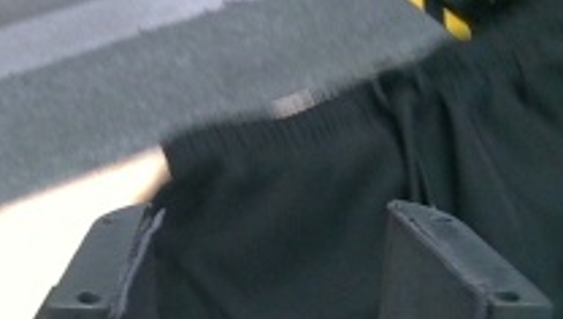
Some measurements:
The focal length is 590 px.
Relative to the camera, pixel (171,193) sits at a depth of 0.326 metres.
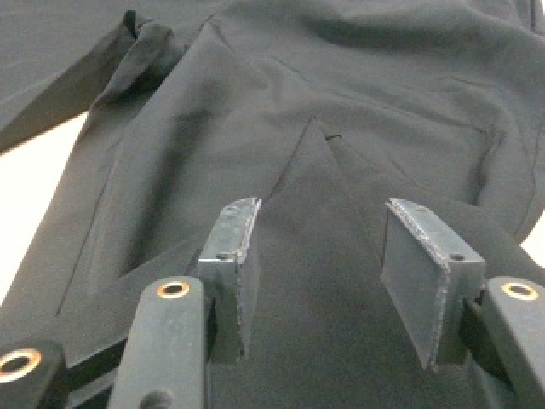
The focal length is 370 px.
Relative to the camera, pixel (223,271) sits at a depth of 0.072 metres.
